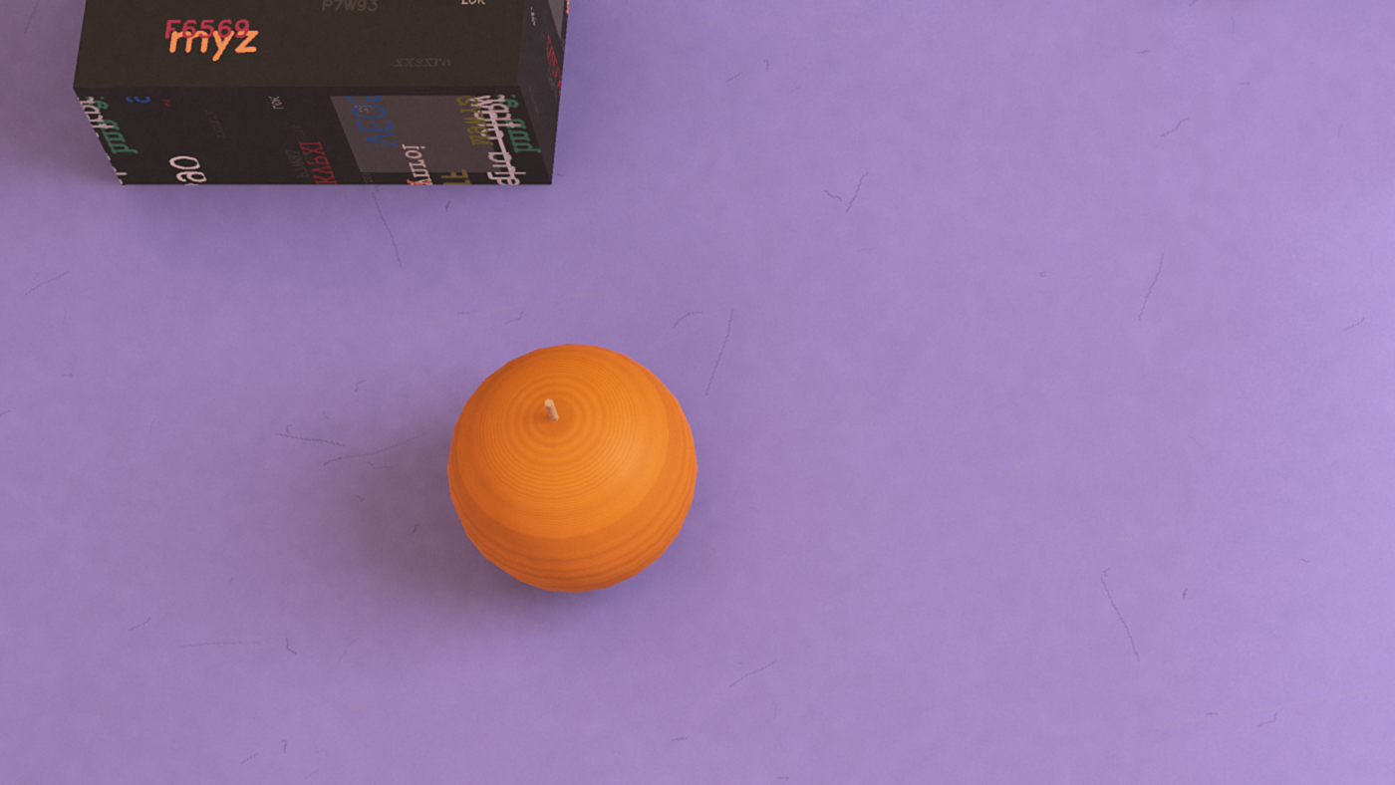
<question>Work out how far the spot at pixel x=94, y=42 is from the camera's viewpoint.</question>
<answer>~1.39 meters.</answer>
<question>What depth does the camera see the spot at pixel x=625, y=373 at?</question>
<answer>~1.32 meters.</answer>
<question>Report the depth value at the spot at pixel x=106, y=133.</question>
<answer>~1.41 meters.</answer>
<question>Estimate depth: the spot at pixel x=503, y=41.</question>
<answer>~1.37 meters.</answer>
